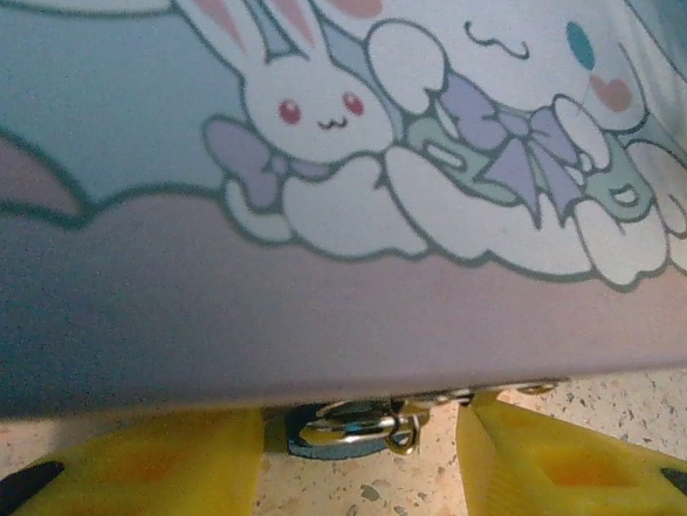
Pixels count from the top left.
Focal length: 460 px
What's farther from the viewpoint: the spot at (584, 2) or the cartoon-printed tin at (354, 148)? spot at (584, 2)
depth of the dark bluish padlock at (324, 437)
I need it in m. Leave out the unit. 0.087
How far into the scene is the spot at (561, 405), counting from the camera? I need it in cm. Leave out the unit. 14.2
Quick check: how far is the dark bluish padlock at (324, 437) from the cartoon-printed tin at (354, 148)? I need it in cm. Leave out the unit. 6.5
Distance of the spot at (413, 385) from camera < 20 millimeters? No
